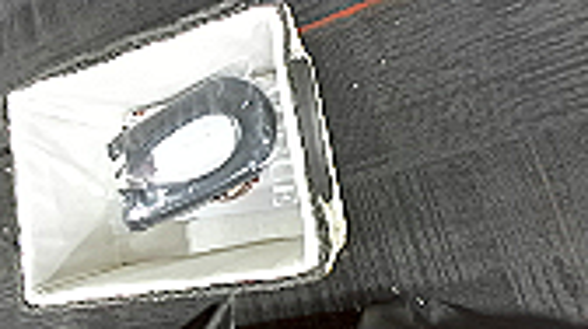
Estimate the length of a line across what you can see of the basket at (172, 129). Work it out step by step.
Physical size ≈ 27.7 cm
Opposite edges: (165, 30), (186, 292)
Apparent size = √((186 − 165)² + (292 − 30)²) = 263 px
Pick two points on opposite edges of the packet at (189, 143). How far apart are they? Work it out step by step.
Physical size ≈ 14.4 cm
Opposite edges: (172, 103), (212, 196)
Apparent size = √((212 − 172)² + (196 − 103)²) = 101 px
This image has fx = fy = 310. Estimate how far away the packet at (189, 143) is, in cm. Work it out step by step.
Distance from the camera = focal length × physical size / apparent size = 310 × 14.4 / 101 = 44.2 cm
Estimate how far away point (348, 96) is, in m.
0.45
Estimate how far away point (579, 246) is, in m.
0.36
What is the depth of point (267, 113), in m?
0.39
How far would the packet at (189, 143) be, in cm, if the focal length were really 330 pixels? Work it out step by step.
Distance from the camera = focal length × physical size / apparent size = 330 × 14.4 / 101 = 47.0 cm
